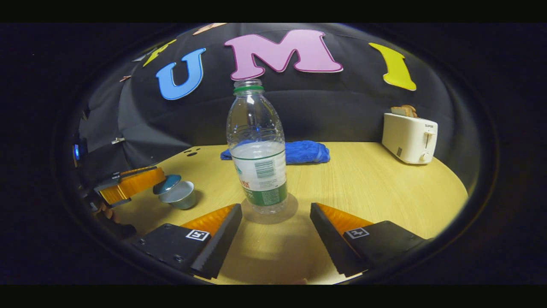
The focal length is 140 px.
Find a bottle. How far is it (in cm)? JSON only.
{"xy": [255, 136], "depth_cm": 14.9}
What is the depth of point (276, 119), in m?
0.157
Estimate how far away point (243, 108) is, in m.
0.141
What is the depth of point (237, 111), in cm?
14.4
